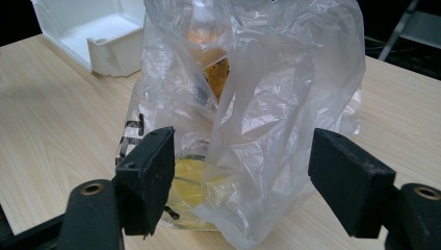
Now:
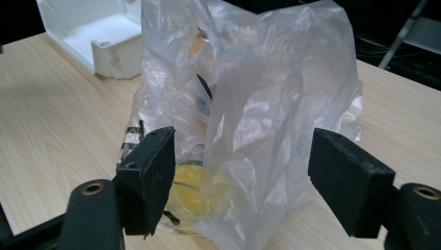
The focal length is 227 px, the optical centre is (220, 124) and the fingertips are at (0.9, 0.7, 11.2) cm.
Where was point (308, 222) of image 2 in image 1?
[310, 211]
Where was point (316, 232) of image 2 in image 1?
[318, 221]
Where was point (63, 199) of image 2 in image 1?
[63, 196]
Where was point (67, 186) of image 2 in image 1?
[66, 183]
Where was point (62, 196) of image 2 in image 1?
[62, 193]
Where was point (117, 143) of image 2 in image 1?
[115, 139]
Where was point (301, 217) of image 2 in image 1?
[303, 207]
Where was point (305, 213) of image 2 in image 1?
[307, 202]
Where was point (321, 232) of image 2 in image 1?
[323, 221]
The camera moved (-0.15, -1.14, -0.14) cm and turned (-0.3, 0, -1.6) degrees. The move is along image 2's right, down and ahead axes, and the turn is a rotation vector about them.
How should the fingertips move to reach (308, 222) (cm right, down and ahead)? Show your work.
In image 1: (310, 211)
Lens distortion: small
Corrected for the turn = (310, 211) rotated by (0.3, 0, 1.6) degrees = (307, 212)
Parallax in y = 212 - 222 = -10 px
Pixels from centre = 212 - 124 = 88 px
Depth = (focal length · move down - pixels from centre · move ahead) / parallax = (227 · (-1.14) - 88 · (-0.14)) / (-10) = (-258.78 - (-12.32)) / (-10) = -246.46 / (-10) = 24.6 cm
Right of the camera = (x - centre x) · depth / focal length = (308 - 220) · 24.6 / 227 = 9.5 cm
Down from the camera = (y - centre y) · depth / focal length = (222 - 124) · 24.6 / 227 = 10.6 cm
From the fingertips = (right, down, depth) - fingertips = (9.5, 10.6, 24.6) - (0.9, 0.7, 11.2) = (8.6, 9.9, 13.4) cm
Between the fingers? no
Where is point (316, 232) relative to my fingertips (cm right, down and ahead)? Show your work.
In image 1: (318, 221)
Lens distortion: small
Corrected for the turn = (318, 221) rotated by (0.3, 0, 1.6) degrees = (315, 222)
Parallax in y = 222 - 232 = -10 px
Pixels from centre = 222 - 124 = 98 px
Depth = (focal length · move down - pixels from centre · move ahead) / parallax = (227 · (-1.14) - 98 · (-0.14)) / (-10) = (-258.78 - (-13.72)) / (-10) = -245.06 / (-10) = 24.5 cm
Right of the camera ≈ 10.5 cm
Down from the camera ≈ 11.8 cm
From the fingertips = (right, down, depth) - fingertips = (10.5, 11.8, 24.5) - (0.9, 0.7, 11.2) = (9.6, 11.1, 13.3) cm
Between the fingers? no
